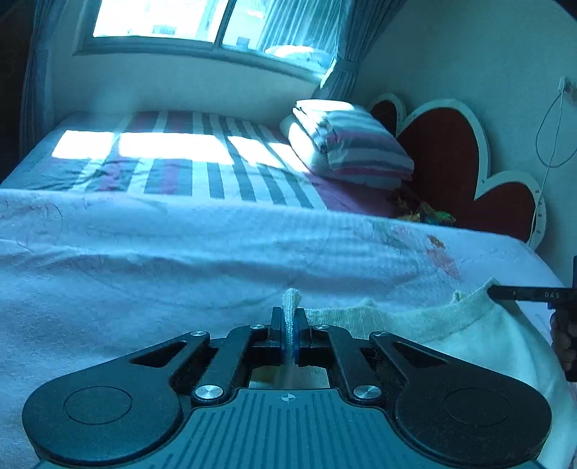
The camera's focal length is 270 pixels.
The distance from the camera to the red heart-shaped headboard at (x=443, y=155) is 47.0 in.
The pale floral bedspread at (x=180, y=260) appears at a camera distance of 7.2 in.
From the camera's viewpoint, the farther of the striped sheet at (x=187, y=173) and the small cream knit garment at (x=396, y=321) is the striped sheet.
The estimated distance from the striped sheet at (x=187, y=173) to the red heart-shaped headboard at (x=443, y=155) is 48.5 in.
